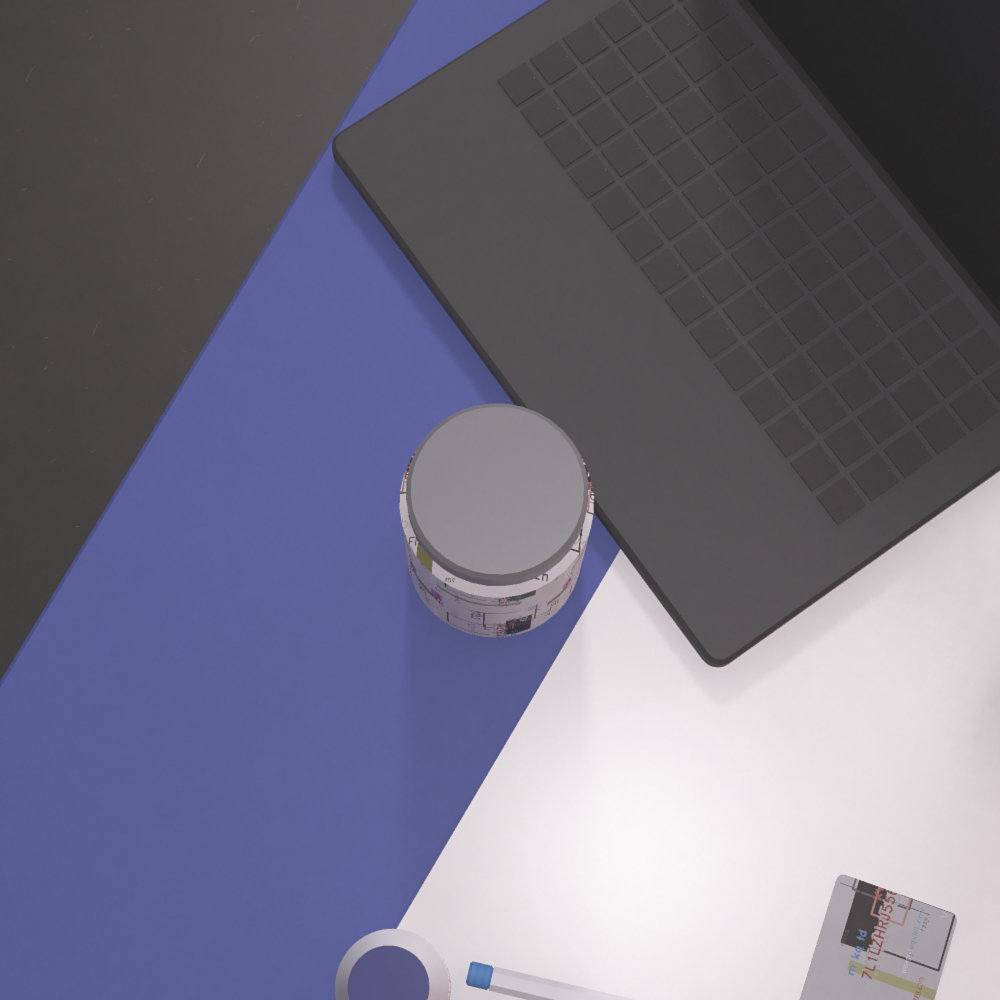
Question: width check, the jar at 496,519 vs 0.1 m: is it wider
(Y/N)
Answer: N

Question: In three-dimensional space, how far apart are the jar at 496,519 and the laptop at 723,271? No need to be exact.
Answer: about 0.20 m

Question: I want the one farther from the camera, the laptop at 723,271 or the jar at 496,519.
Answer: the laptop

